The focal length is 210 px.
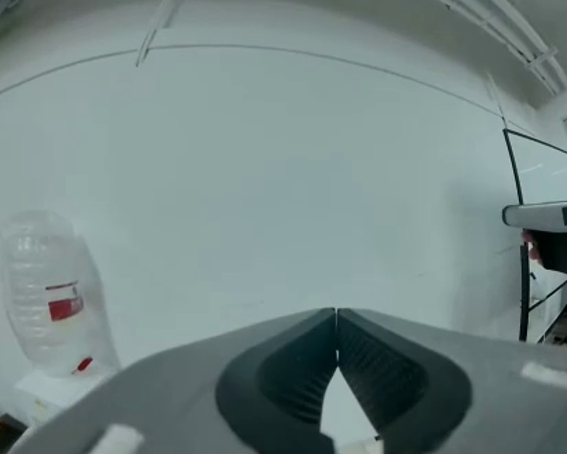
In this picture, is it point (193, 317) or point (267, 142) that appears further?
point (267, 142)

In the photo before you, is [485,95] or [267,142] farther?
[485,95]

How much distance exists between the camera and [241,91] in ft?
2.382

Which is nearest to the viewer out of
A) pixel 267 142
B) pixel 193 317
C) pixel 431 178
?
pixel 193 317

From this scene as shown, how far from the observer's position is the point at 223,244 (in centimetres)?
69.1

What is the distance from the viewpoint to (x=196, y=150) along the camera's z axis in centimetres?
69.7

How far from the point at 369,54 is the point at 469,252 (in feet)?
3.936

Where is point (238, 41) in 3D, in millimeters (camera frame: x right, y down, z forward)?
(-245, -812, 738)

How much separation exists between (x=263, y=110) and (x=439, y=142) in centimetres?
88.9

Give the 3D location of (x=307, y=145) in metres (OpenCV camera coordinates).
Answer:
(0.083, -0.308, 0.739)

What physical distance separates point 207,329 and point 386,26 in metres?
1.836

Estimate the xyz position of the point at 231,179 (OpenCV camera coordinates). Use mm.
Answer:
(-179, -159, 705)

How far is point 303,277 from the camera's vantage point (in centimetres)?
71.0

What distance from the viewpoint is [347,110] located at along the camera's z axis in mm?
768

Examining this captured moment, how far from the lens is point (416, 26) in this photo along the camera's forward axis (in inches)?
35.53

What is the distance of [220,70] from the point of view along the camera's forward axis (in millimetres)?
722

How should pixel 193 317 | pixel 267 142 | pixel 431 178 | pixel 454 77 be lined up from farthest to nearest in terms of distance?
pixel 454 77 → pixel 431 178 → pixel 267 142 → pixel 193 317

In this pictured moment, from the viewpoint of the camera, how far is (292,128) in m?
0.738

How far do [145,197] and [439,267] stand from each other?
1.211m

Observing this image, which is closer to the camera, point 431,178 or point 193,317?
point 193,317

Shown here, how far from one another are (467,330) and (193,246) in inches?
52.16

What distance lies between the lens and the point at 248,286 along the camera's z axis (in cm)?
69.1

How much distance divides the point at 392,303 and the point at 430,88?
3.927ft
